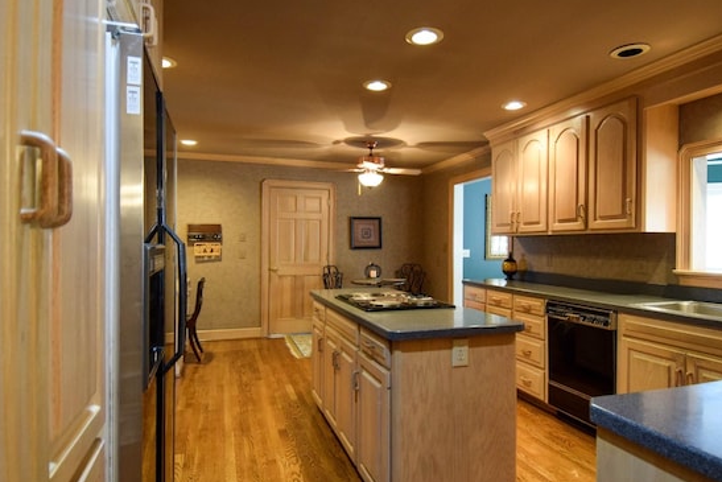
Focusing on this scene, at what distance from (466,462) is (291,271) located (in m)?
4.39

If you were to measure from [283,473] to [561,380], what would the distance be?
6.55ft

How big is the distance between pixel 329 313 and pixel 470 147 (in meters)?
3.10

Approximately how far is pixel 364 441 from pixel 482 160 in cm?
384

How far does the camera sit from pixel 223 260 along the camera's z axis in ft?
19.3

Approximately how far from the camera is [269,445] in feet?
9.32

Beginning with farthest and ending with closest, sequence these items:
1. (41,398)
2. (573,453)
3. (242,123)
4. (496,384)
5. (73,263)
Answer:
(242,123), (573,453), (496,384), (73,263), (41,398)

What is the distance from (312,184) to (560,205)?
348 cm

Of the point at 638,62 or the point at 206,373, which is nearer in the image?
the point at 638,62

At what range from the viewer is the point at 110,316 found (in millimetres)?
1028

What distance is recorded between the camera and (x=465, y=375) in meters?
2.00

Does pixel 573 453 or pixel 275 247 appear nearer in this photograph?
pixel 573 453

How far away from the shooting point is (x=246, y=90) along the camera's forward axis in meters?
3.39

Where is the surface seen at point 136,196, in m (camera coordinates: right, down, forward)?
(-0.55, -0.11, 1.14)

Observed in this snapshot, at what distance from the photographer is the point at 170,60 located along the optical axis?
287 centimetres

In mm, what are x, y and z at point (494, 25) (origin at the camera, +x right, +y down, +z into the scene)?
(683, -1100, 2347)

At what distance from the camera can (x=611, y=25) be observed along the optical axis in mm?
2330

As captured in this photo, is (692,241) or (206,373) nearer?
(692,241)

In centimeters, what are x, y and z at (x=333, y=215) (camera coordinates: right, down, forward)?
(-38, -35, 634)

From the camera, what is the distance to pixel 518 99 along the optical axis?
3513 millimetres

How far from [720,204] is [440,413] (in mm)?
2463

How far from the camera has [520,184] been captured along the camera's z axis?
13.4ft

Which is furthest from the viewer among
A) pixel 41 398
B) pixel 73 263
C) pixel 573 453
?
pixel 573 453
